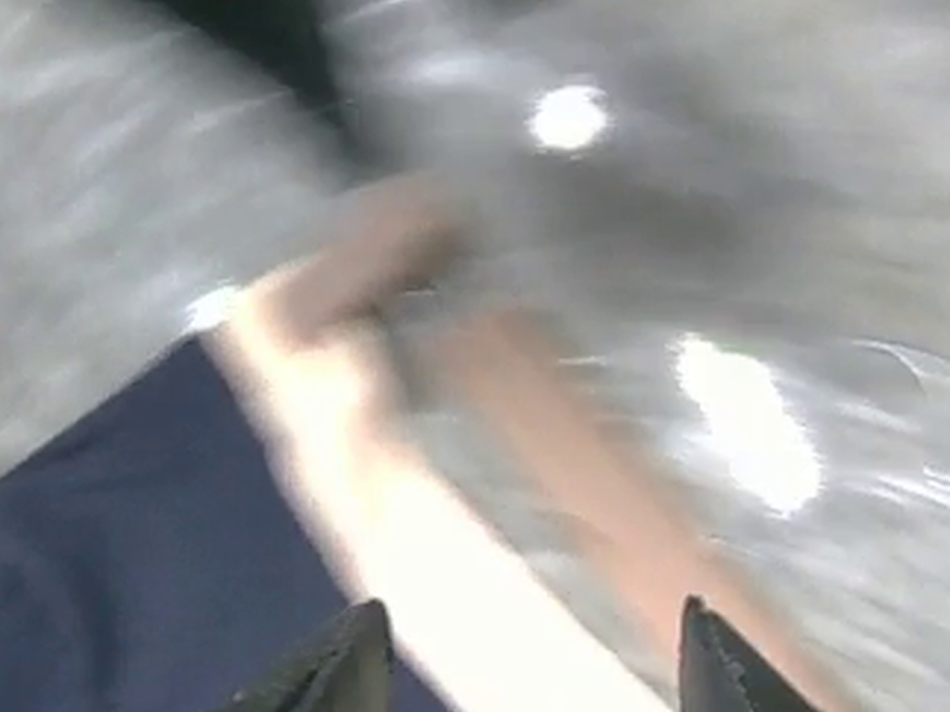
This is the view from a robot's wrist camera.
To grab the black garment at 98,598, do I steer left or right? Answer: The black garment at 98,598? left.
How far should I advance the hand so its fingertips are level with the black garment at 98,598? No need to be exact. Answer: Roughly 4 in.
